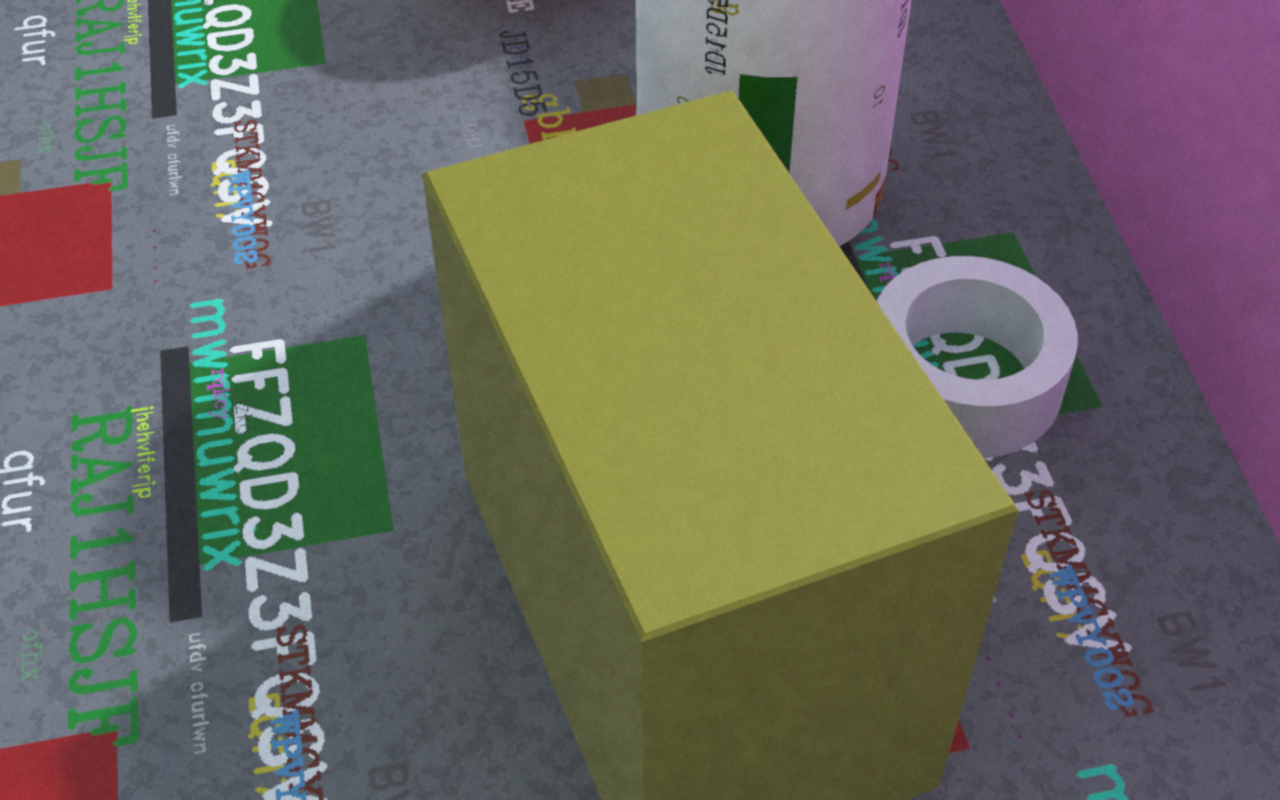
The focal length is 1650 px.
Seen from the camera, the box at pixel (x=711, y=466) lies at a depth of 10.3 inches.
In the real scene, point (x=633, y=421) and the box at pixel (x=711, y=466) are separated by 0.6 inches, point to point.
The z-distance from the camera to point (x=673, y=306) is 11.2 inches.
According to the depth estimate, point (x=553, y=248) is 11.5 inches from the camera.
